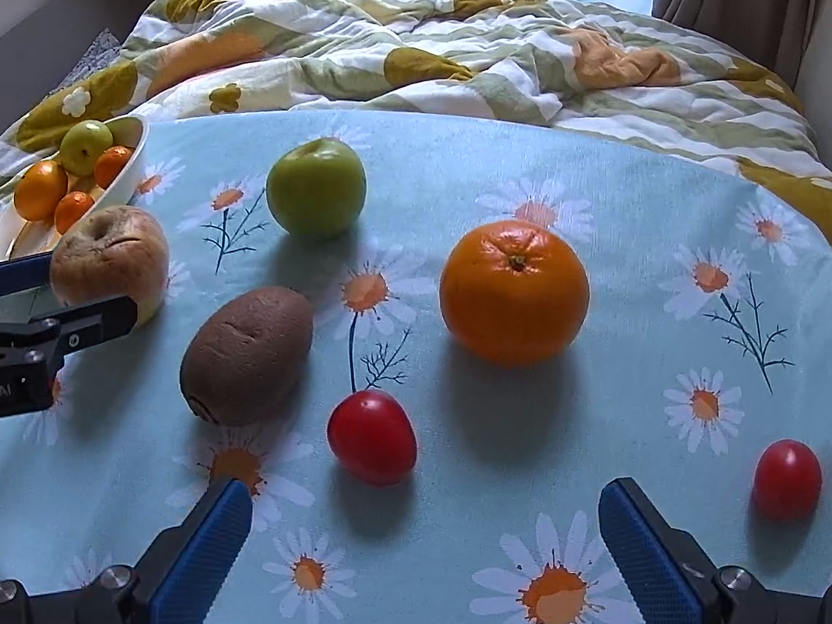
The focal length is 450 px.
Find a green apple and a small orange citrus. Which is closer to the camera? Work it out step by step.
Green apple: at (317, 185), depth ~ 19.3 cm
Small orange citrus: at (516, 294), depth ~ 15.0 cm
Depths: 15.0 < 19.3
Answer: small orange citrus
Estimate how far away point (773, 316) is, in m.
0.18
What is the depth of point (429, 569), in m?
0.15
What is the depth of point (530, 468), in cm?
16.3
